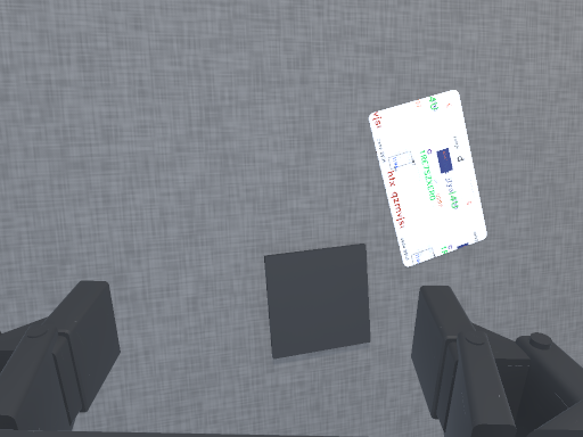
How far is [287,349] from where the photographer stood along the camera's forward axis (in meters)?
0.237

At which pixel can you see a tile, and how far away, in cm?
[318,299], 23.8 cm

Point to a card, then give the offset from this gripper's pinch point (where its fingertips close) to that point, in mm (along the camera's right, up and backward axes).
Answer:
(428,176), offset (83, 53, -111)

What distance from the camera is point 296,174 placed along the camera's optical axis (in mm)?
230

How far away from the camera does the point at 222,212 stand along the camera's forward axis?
0.224 m

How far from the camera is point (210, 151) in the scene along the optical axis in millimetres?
219

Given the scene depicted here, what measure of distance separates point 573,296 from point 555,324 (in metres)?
0.021

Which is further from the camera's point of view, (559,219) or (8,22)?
(559,219)

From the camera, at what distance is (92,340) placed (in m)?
0.122

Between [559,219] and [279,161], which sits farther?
[559,219]

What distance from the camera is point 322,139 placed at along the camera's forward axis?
23.2 cm

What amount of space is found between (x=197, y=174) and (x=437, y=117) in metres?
0.131

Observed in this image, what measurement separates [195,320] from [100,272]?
5.1 centimetres

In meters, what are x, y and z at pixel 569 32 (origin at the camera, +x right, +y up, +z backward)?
(0.158, 0.106, -0.259)

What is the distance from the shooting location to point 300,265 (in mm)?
233

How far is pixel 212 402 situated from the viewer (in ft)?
0.768

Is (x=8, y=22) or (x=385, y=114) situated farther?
(x=385, y=114)

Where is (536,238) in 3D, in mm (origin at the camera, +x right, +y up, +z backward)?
(146, -12, -270)

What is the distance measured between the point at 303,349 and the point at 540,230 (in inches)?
6.21
